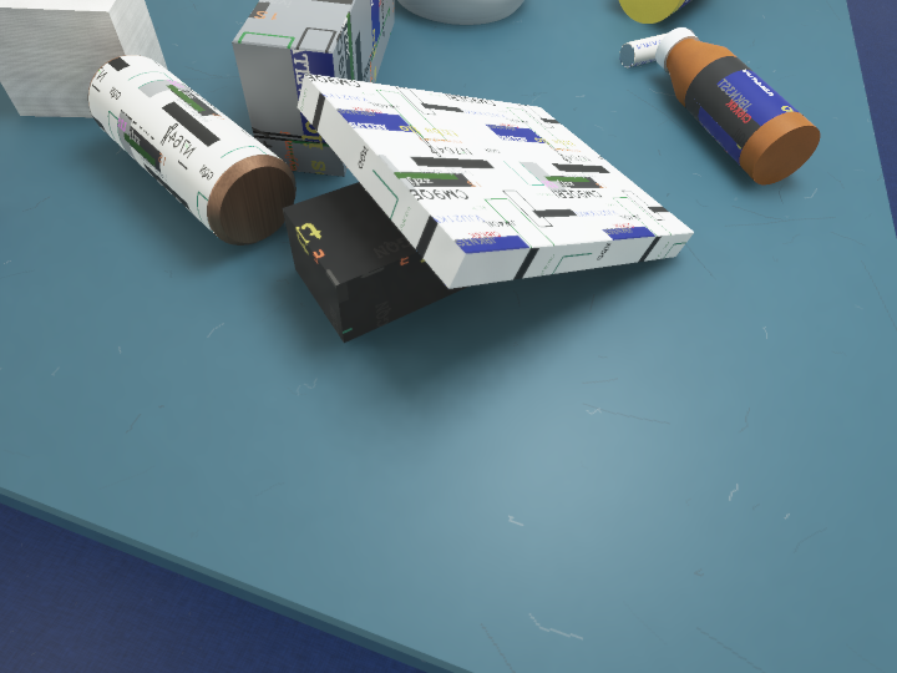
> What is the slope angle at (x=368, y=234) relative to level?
0 deg
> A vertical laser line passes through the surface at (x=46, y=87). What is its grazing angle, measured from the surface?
0 deg
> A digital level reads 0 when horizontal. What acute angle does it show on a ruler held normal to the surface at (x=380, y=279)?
0 deg
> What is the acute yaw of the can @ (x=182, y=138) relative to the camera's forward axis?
50 deg
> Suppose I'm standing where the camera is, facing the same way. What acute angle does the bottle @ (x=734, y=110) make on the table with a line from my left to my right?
73 deg
